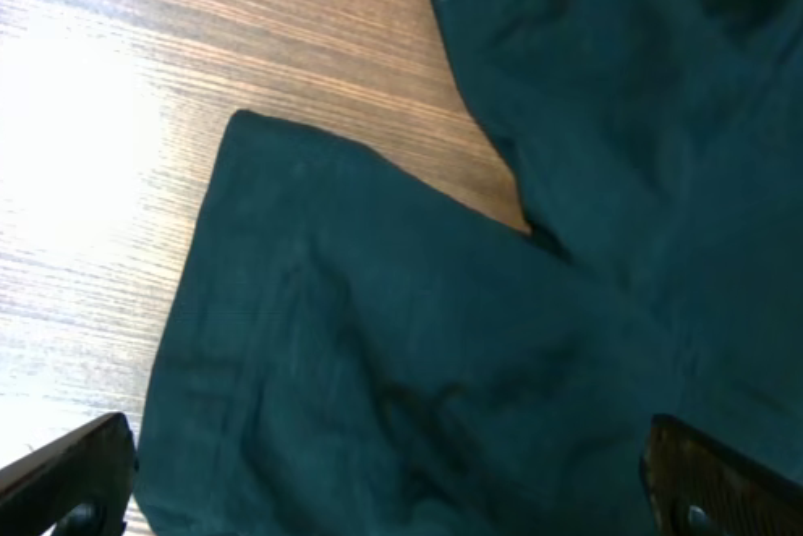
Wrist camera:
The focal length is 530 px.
Operator: how far is the dark cloth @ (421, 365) away from the gripper tips
(Unit: centimetres)
Robot: 21.9 cm.
